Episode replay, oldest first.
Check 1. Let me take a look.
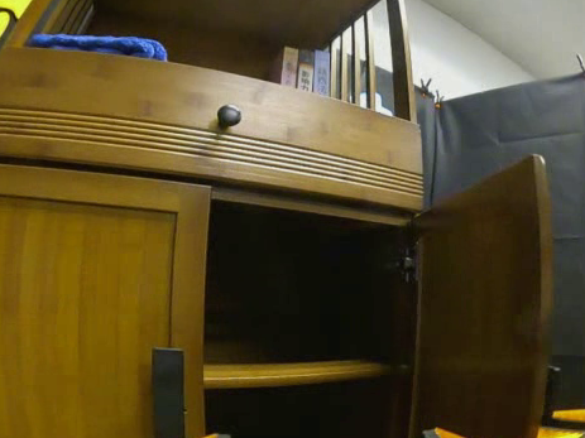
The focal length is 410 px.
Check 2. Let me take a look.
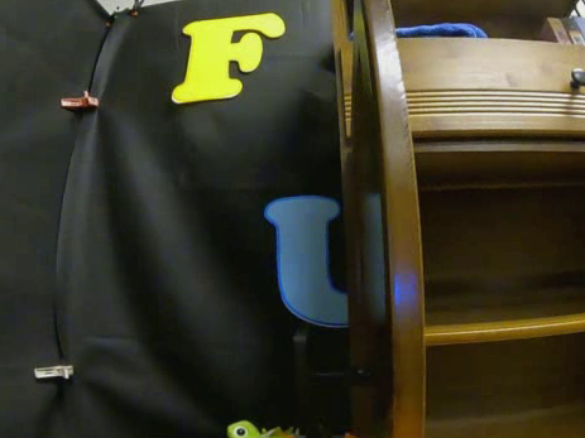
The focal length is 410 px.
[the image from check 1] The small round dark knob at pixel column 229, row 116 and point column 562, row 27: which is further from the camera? point column 562, row 27
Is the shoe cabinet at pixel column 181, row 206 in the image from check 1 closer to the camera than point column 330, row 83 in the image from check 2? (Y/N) Y
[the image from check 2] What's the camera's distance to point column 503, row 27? 802 mm
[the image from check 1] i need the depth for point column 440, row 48 2076 mm
